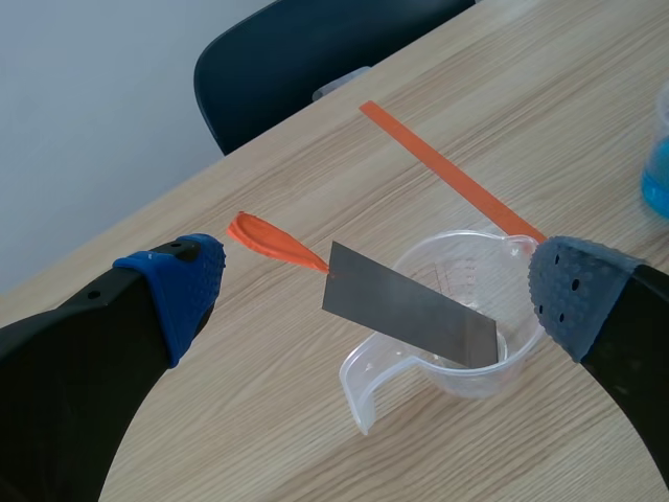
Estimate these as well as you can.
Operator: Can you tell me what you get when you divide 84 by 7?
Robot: It's 12.
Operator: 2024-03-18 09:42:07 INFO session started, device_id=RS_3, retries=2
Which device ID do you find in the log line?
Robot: The device ID is RS_3.
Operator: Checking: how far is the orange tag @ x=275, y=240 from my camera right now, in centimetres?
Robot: Approx. 22.2 centimetres
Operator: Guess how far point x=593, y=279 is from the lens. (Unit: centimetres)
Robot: Approx. 8.8 centimetres
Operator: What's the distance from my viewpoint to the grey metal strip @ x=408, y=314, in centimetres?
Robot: Approx. 25.2 centimetres
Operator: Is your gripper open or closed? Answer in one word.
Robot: Open
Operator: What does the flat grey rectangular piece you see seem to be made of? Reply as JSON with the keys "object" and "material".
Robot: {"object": "flat grey rectangular piece", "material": "metal"}
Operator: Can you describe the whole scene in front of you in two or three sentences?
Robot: A clear plastic cup with a handle stands on a light wood-grain table, with a flat grey piece that has an orange end resting in it. A long orange strip lies on the table behind it, and a container of blue liquid is partly visible at the right edge. A dark chair stands at the far side of the table, next to a pale wall.
